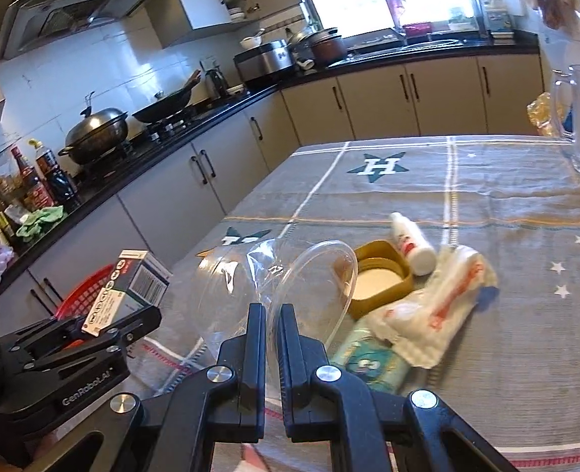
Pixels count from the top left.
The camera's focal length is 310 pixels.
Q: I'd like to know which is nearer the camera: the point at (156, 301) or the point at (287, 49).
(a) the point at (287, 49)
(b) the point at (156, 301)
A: (b)
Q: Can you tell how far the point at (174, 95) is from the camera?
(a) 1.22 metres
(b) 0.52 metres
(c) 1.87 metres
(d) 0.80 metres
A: (a)
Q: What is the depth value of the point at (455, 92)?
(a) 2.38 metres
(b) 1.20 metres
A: (b)
